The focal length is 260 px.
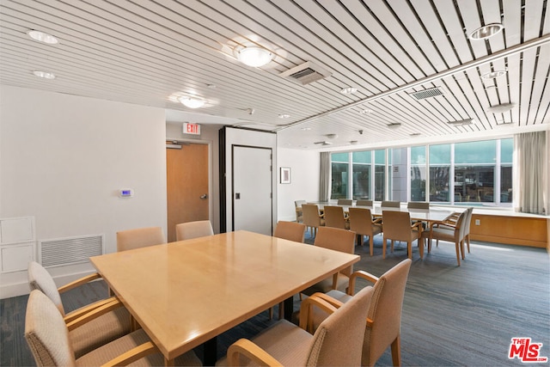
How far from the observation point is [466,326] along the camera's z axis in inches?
96.0

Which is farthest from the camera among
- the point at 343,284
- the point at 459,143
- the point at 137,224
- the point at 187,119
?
the point at 459,143

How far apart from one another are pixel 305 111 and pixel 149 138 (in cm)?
252

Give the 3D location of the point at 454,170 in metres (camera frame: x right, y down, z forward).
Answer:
(5.03, -0.36, 7.18)

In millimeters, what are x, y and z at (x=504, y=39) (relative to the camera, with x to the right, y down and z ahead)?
(1851, -1160, 2064)

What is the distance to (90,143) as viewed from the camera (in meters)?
3.49

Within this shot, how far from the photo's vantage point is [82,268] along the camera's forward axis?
3.49 m

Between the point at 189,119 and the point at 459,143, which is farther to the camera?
the point at 459,143

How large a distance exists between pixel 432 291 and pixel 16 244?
203 inches

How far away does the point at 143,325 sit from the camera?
45.5 inches

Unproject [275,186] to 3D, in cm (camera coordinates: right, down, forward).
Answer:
(1, 6, 611)

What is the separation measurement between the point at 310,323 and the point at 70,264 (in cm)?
345

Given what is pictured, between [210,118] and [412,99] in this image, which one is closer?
[412,99]

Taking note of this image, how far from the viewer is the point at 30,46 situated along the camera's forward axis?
2141 mm

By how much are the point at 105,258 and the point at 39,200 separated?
75.1 inches

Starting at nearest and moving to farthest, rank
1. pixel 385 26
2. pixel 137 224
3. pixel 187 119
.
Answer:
1. pixel 385 26
2. pixel 137 224
3. pixel 187 119

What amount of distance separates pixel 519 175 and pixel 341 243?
6.13 metres

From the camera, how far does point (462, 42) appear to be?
6.96ft

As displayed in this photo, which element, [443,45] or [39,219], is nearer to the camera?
[443,45]

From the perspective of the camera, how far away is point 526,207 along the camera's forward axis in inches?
228

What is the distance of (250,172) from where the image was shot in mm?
5613

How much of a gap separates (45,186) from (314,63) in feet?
11.7

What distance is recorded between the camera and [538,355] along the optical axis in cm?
206
